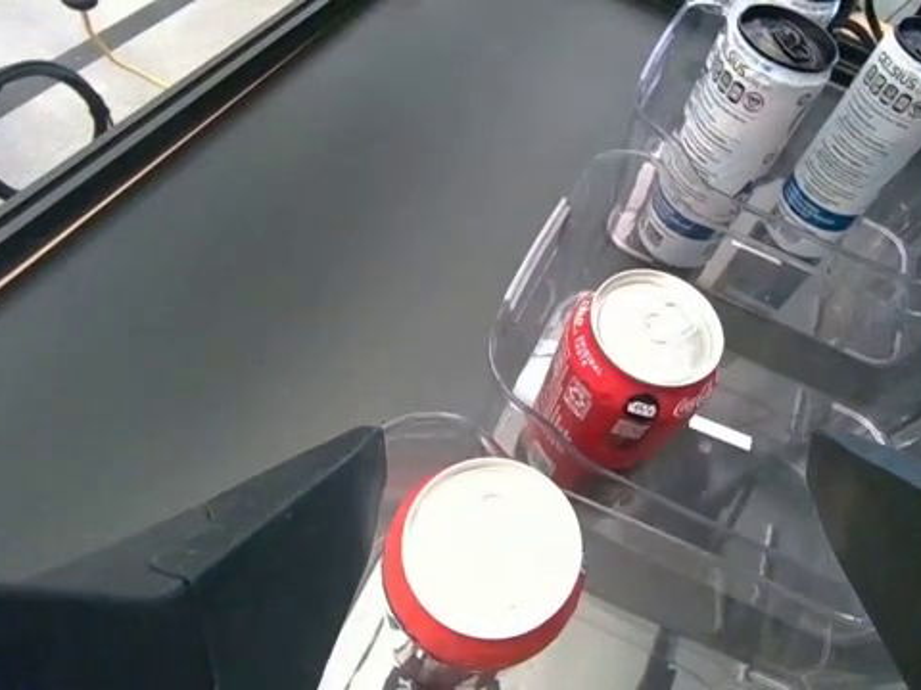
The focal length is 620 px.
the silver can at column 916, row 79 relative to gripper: 19.8 centimeters right; 8.1 centimeters up; 28.7 centimeters forward
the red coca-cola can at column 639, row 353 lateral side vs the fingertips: right
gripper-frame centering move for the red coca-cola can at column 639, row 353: 2.4 centimeters right; 2.6 centimeters down
